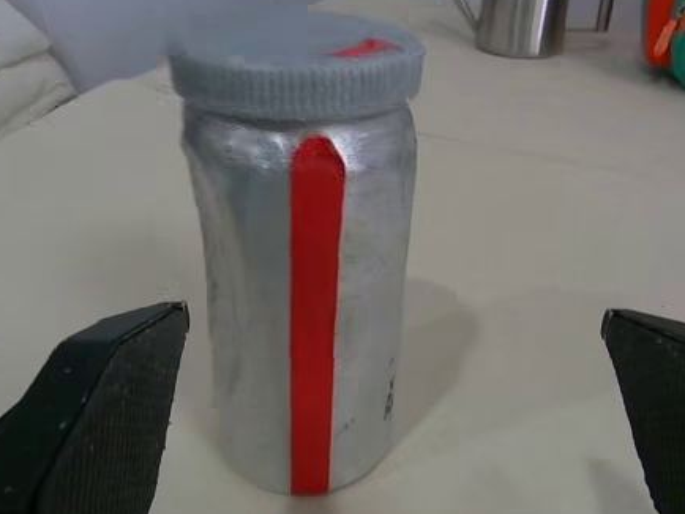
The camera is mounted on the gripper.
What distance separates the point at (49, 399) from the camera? About 6.8 centimetres.
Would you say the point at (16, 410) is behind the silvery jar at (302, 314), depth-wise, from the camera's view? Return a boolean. False
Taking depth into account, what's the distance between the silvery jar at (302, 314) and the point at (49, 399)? About 7.5 centimetres.
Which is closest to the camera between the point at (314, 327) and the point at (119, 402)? The point at (119, 402).
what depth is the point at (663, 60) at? About 51.8 centimetres.
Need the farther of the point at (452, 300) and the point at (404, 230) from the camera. The point at (452, 300).
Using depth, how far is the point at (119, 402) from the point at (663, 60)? About 56.3 centimetres.
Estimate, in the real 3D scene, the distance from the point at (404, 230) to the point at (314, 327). About 3.1 centimetres.
